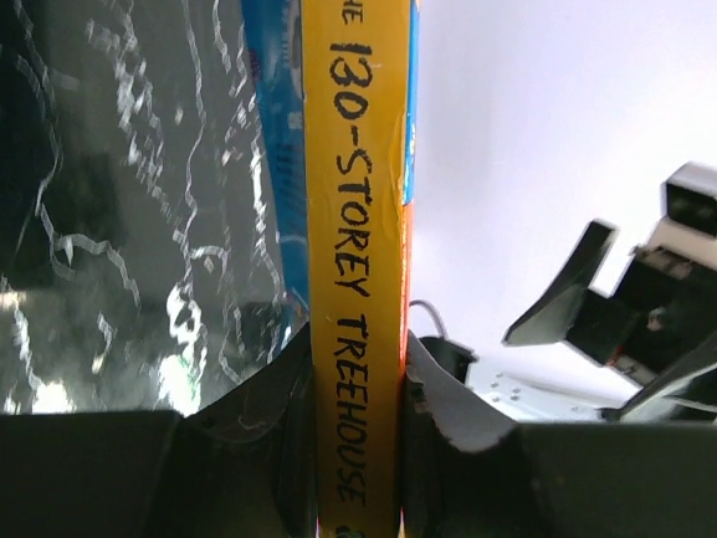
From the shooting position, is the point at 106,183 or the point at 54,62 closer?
the point at 54,62

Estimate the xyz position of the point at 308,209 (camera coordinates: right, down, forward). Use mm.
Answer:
(-9, -11, 92)

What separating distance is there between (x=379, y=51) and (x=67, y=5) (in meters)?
0.16

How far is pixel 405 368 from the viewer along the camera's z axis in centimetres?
10.3

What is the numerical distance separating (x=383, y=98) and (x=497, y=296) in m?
0.83

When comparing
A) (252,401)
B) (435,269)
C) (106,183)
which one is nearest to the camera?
(252,401)

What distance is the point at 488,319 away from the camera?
0.90m

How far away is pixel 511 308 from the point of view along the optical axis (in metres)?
0.87

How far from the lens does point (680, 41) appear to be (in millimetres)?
611

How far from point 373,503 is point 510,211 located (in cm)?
73.7

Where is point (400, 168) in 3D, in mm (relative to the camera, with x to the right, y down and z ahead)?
(8, -18, 87)

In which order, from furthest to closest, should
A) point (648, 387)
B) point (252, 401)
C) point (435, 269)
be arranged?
point (435, 269)
point (648, 387)
point (252, 401)

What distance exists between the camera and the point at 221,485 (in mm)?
44

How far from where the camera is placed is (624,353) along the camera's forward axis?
14.20 inches

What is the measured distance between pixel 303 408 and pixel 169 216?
20.0 centimetres

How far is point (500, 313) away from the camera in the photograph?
2.899 ft

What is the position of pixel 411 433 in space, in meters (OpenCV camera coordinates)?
(0.009, 0.028, 0.082)

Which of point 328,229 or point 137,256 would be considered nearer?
point 328,229

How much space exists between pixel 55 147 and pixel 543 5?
2.158ft

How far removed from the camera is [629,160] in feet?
2.28

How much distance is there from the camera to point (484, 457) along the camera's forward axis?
0.04 metres

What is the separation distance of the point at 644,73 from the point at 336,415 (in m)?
0.72

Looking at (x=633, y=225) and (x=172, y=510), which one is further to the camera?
(x=633, y=225)
